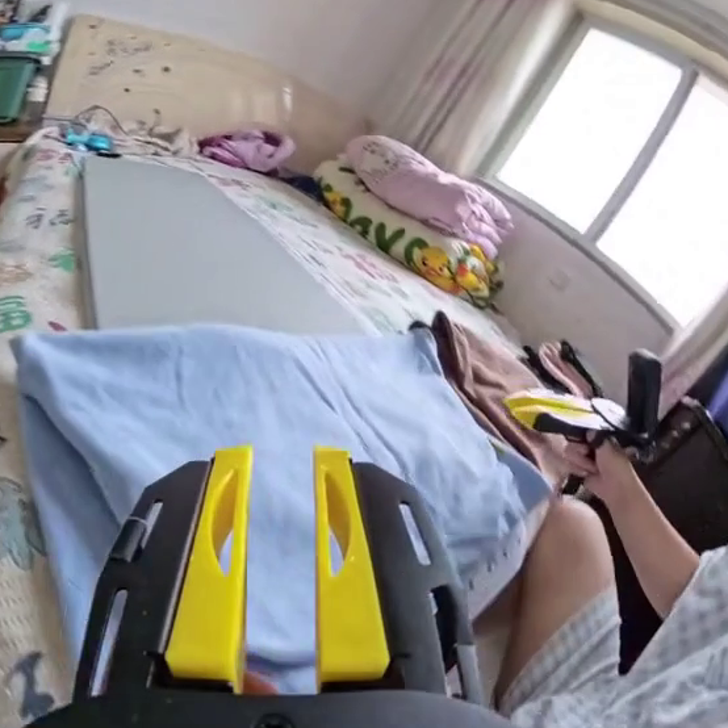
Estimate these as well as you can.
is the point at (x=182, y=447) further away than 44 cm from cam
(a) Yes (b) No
(b)

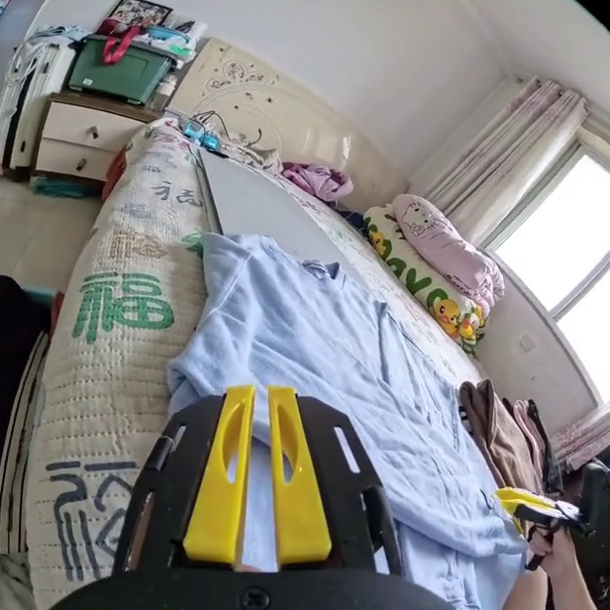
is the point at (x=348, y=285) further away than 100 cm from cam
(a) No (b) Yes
(a)

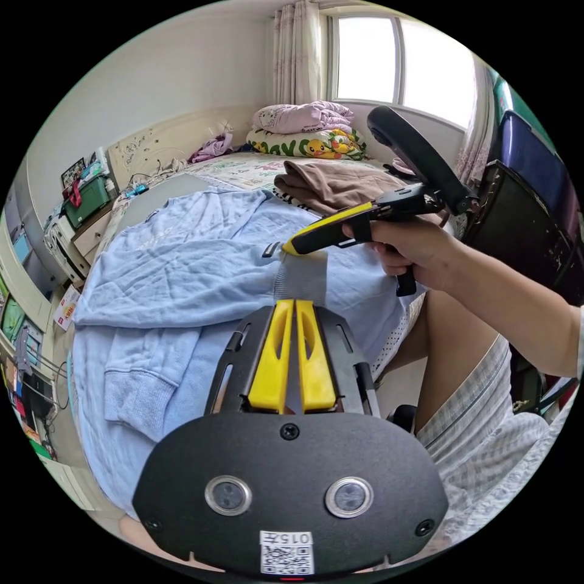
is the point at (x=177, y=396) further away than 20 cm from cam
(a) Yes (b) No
(b)

